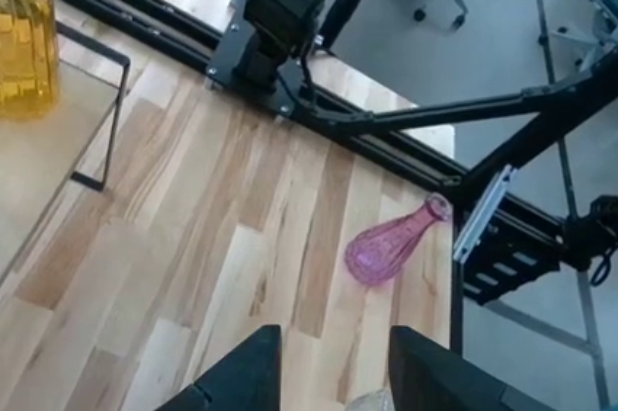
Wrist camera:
The lateral offset of the ribbed yellow vase @ column 2, row 51 from the gripper fingertips is 8 in left.
The approach depth from the fingertips to the ribbed yellow vase @ column 2, row 51 is about 9 in.
